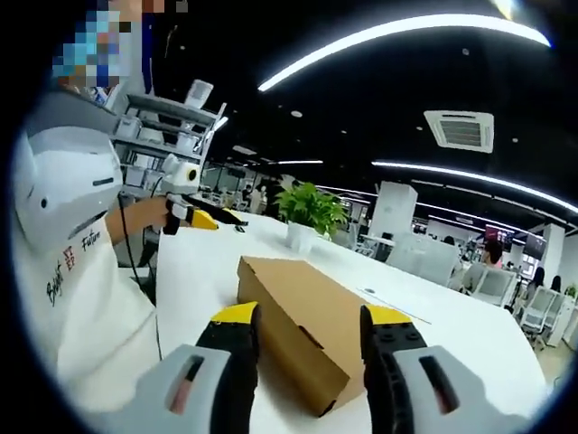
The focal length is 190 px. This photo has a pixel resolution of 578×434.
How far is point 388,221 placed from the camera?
4.96 meters

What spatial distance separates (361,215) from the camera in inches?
203.64

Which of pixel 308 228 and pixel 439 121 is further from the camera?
pixel 439 121

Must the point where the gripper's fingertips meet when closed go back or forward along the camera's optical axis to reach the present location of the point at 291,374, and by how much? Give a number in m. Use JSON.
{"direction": "forward", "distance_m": 0.055}

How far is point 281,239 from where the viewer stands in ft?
3.60

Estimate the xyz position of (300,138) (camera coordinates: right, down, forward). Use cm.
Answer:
(-9.7, -189.8, 414.8)

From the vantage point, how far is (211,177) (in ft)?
16.72

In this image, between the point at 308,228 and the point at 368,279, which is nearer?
the point at 368,279

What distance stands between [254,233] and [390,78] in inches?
89.14

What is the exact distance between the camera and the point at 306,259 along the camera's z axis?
2.632 ft

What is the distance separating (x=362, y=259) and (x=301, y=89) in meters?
2.62

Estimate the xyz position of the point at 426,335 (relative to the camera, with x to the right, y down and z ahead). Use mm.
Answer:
(292, 276, 322)

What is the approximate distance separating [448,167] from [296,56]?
10.761 ft

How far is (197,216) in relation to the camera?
28.0 cm

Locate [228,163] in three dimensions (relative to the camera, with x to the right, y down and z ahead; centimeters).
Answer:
(-226.7, -169.7, 514.9)

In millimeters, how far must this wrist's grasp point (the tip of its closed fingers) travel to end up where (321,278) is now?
230

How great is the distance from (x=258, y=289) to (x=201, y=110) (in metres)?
2.35

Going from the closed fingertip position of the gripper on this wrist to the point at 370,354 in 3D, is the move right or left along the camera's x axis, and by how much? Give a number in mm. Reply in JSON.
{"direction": "right", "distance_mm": 21}

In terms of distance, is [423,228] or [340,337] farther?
[423,228]

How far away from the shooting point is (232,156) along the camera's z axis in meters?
5.08

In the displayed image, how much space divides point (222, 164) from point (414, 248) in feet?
17.65

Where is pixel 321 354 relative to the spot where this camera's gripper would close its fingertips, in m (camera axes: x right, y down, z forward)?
(0.004, 0.073, 0.020)

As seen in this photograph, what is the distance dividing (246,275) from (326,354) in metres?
0.22

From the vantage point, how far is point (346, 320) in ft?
0.69

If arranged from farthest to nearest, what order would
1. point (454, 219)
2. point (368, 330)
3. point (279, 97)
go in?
point (454, 219) → point (279, 97) → point (368, 330)

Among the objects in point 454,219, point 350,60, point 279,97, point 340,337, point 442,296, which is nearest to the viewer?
point 340,337

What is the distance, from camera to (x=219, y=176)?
5062 mm
